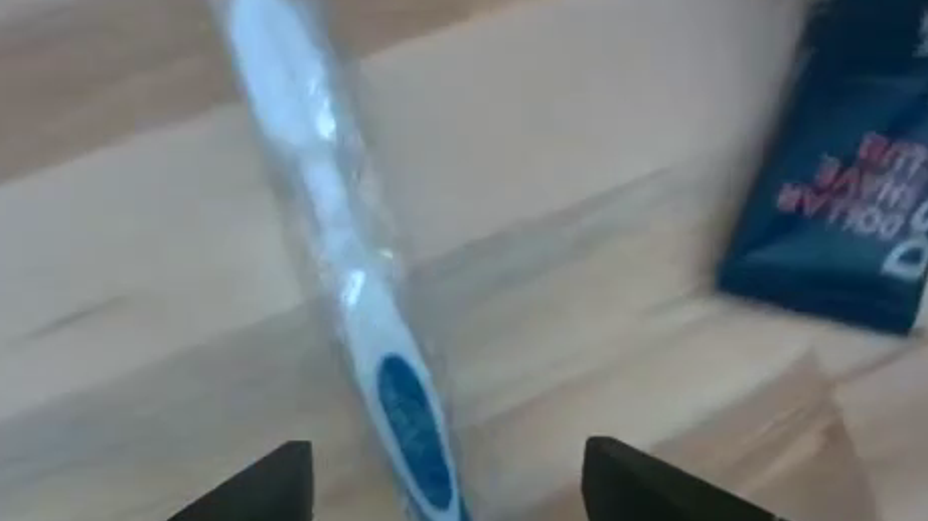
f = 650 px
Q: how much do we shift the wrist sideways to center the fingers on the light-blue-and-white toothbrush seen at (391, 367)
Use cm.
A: Just about 1 centimetre to the left.
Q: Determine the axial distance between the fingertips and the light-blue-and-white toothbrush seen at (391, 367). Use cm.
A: Approx. 3 centimetres.
